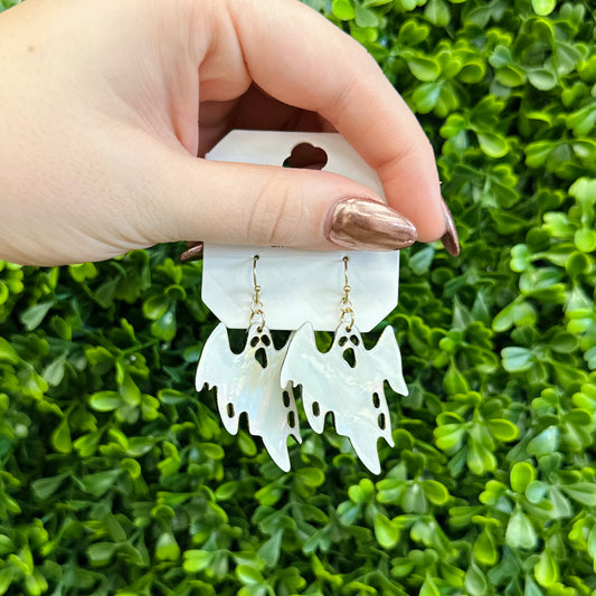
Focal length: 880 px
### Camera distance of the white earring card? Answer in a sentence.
Relative to the camera, the white earring card sits at a depth of 22.7 centimetres.

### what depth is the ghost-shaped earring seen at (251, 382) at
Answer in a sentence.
The distance from the camera to the ghost-shaped earring seen at (251, 382) is 22.2 centimetres.

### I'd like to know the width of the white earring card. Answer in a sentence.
The width across the white earring card works out to 5.0 centimetres.

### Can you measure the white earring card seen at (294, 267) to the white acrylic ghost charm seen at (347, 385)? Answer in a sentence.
The Euclidean distance from the white earring card seen at (294, 267) to the white acrylic ghost charm seen at (347, 385) measures 3.3 centimetres.

